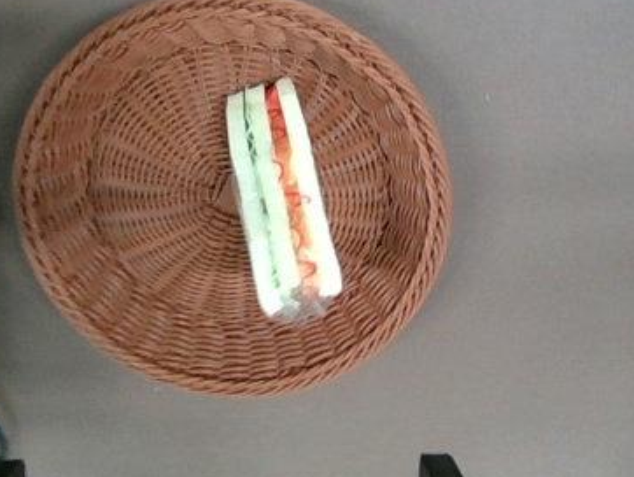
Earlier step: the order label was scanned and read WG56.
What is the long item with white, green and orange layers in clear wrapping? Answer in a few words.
A wrapped sandwich
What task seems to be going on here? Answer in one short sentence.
A gripper seems to be placing food into a basket or picking it out.
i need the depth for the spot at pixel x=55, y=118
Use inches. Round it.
17 in
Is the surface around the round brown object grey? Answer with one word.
Yes
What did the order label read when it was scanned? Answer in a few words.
WG56
